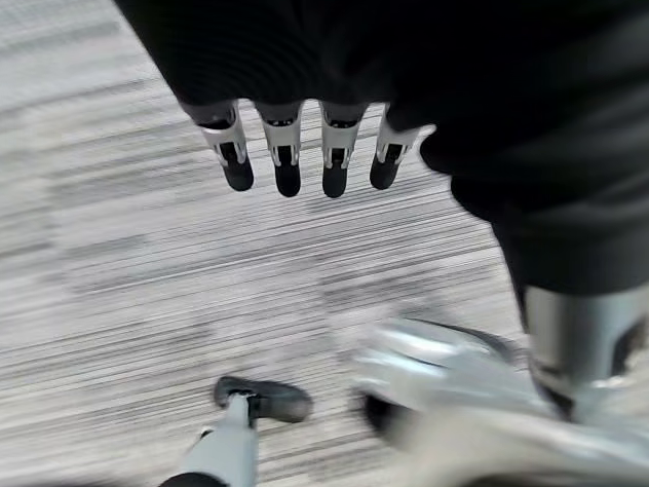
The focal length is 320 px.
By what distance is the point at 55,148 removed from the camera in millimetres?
658

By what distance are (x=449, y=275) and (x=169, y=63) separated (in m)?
0.614

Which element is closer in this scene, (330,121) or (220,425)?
(330,121)

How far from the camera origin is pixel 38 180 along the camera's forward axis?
656 mm

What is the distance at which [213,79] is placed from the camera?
0.254 ft

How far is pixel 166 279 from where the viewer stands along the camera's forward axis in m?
0.622

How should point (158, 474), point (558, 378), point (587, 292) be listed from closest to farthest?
point (587, 292)
point (558, 378)
point (158, 474)

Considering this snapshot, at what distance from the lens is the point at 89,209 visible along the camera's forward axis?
64.2 cm

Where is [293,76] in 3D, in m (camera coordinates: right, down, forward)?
(-0.007, -0.037, 0.074)

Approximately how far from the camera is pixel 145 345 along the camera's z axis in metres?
0.607

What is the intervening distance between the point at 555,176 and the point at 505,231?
0.084ft

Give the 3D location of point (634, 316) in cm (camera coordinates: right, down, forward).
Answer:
(9.2, 2.2, 9.2)

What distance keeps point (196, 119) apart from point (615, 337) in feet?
0.518

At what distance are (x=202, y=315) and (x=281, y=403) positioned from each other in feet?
0.728

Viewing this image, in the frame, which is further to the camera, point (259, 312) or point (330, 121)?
point (259, 312)

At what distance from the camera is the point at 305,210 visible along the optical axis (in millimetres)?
639

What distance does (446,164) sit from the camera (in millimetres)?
81

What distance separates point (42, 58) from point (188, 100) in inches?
34.30

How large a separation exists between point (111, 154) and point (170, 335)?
37.2cm

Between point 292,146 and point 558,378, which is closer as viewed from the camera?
point 558,378

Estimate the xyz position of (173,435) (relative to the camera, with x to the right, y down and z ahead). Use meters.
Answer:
(-0.284, 0.359, 0.588)

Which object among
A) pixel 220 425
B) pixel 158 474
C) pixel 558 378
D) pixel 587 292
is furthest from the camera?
pixel 158 474

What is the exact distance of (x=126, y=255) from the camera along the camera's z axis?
0.629 m
